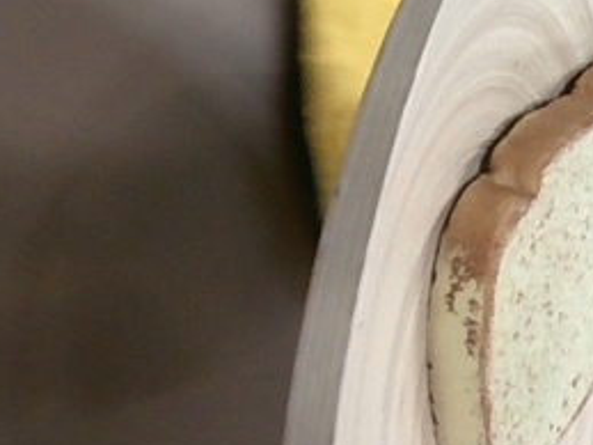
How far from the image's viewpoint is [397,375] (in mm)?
209

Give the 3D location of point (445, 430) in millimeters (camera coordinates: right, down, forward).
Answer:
(40, 56, 232)

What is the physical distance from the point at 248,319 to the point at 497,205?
15.0cm

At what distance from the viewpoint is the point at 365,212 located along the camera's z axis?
14.7 cm

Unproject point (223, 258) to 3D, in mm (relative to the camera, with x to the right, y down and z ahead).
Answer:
(-27, 14, 341)

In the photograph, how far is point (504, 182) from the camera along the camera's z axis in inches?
9.18

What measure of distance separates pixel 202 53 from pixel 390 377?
6.86 inches

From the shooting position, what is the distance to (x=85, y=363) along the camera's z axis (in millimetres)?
292

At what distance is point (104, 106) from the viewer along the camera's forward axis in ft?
1.00

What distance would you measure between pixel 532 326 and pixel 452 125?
2.44 inches

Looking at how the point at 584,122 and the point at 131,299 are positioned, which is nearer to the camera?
the point at 584,122

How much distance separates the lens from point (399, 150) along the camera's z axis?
0.509 feet

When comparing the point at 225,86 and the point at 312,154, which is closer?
the point at 225,86

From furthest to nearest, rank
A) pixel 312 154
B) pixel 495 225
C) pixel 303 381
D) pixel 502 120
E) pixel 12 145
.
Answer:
pixel 312 154, pixel 12 145, pixel 502 120, pixel 495 225, pixel 303 381

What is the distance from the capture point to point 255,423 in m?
0.35

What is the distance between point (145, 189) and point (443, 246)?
129 millimetres

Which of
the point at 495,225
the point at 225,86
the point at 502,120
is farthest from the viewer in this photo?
the point at 225,86

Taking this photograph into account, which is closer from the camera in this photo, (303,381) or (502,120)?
(303,381)

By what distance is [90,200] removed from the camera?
298mm

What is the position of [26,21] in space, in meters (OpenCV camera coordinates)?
(-0.082, -0.060, 0.284)

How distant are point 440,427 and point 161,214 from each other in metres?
0.14

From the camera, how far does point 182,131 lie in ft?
1.08
